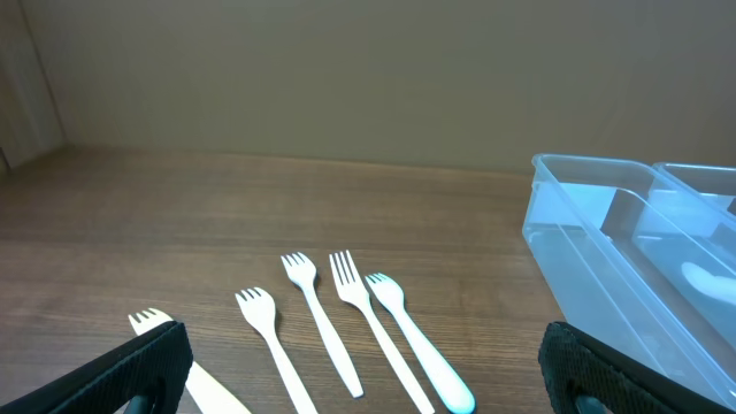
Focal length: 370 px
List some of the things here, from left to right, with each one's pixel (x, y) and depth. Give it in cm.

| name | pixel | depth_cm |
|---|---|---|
| white plastic fork | [207, 392] | 25.3 |
| white plastic fork | [257, 306] | 32.1 |
| white plastic fork | [300, 270] | 36.7 |
| white plastic fork | [351, 290] | 35.2 |
| white plastic fork | [449, 385] | 26.8 |
| clear plastic container | [629, 257] | 42.9 |

